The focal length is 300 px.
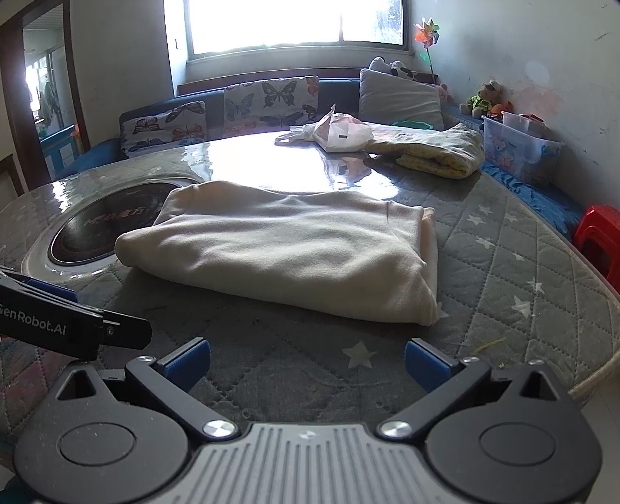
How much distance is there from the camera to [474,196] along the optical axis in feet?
1.205

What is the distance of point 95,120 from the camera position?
169.6 cm

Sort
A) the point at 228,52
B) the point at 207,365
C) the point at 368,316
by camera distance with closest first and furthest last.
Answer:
the point at 207,365
the point at 368,316
the point at 228,52

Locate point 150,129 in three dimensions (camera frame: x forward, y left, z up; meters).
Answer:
(1.641, 1.017, 0.801)

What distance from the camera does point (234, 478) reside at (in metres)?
0.039

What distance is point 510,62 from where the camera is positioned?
1247 millimetres

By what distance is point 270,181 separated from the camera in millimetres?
419

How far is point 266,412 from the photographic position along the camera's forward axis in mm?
152

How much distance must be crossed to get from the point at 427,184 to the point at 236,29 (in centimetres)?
272.9

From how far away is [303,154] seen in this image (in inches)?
20.30

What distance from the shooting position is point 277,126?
176.7 centimetres

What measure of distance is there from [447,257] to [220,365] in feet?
0.705

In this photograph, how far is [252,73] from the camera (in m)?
2.010

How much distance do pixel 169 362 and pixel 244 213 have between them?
0.225 m

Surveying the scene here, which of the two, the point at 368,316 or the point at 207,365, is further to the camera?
the point at 368,316

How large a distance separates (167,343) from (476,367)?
19.5 cm

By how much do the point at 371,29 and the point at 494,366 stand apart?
309.7 cm

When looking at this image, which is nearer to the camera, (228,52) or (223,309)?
(223,309)

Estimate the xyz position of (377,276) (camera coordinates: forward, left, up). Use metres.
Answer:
(0.206, -0.047, -0.017)

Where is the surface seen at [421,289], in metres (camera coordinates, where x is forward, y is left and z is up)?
(0.188, -0.073, -0.024)

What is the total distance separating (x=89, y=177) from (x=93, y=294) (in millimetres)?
519

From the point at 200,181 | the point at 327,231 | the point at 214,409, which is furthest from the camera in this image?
the point at 200,181

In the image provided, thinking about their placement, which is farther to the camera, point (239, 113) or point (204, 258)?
point (239, 113)
